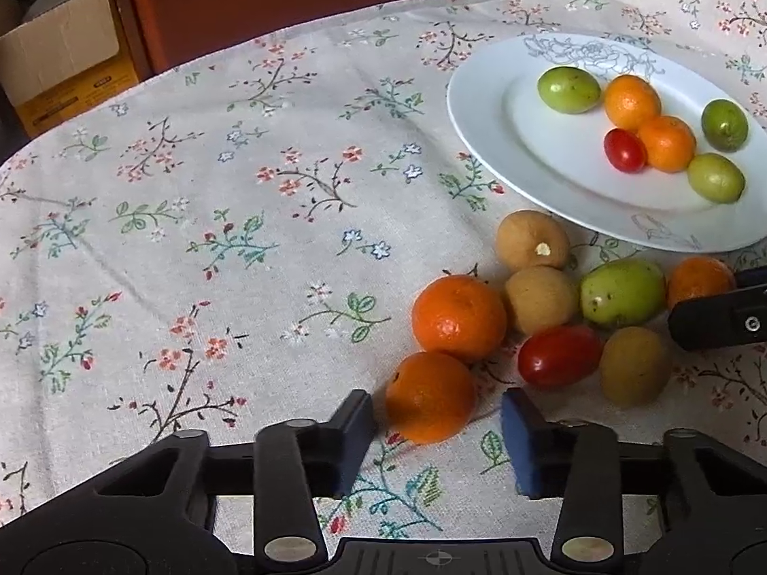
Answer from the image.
The breadth of the red cherry tomato located at x=558, y=357 is about 0.8 inches.
